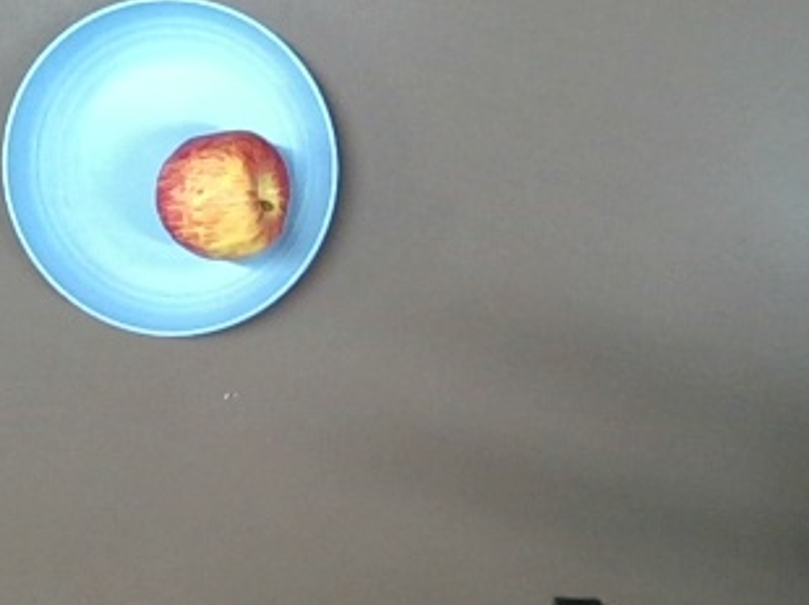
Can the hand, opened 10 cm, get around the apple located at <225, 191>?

yes

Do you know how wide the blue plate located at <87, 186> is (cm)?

20.2 cm

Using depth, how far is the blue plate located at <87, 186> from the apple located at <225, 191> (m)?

0.116 m

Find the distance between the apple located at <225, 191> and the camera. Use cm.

54.6 cm

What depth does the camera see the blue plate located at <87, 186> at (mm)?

617 mm

